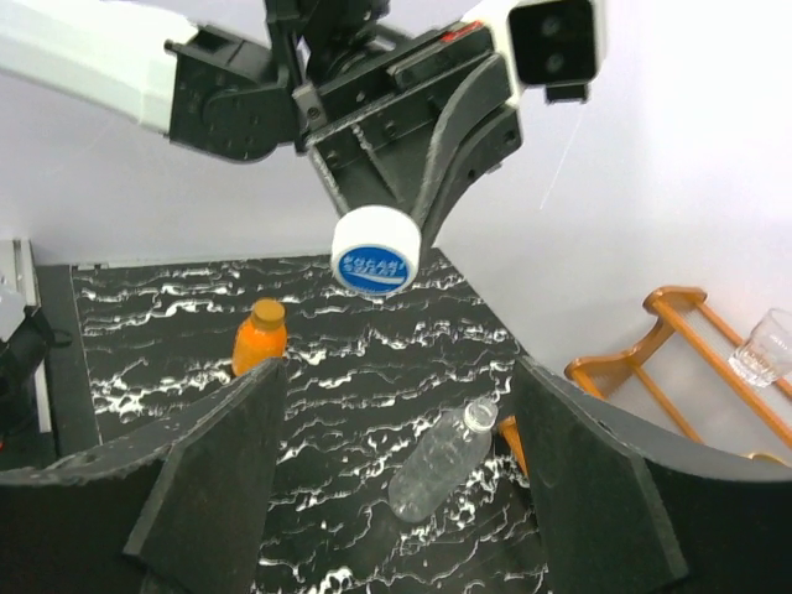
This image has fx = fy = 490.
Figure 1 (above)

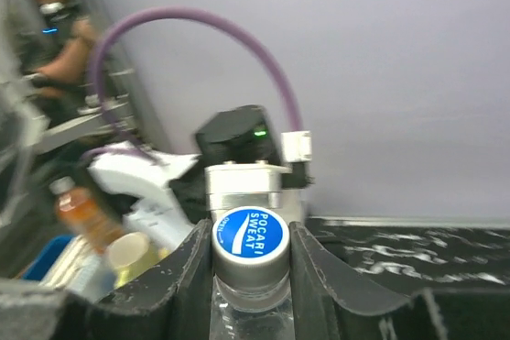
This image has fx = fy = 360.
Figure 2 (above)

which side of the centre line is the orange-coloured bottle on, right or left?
Left
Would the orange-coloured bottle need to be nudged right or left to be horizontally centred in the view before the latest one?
Right
